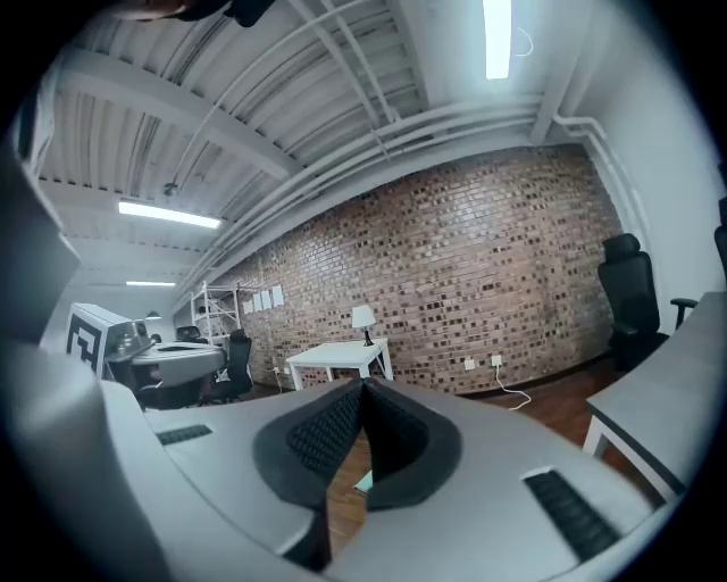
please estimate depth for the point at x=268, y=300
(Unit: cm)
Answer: 236
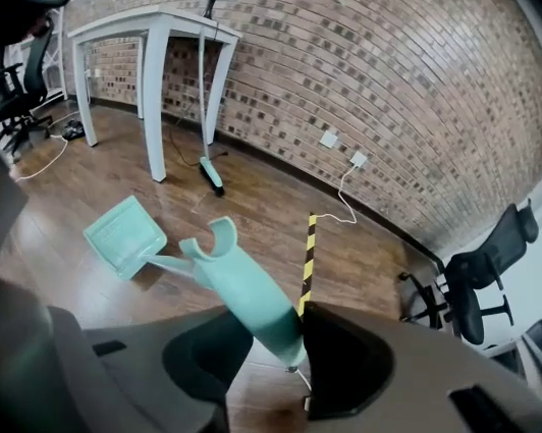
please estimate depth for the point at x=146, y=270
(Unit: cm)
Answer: 45
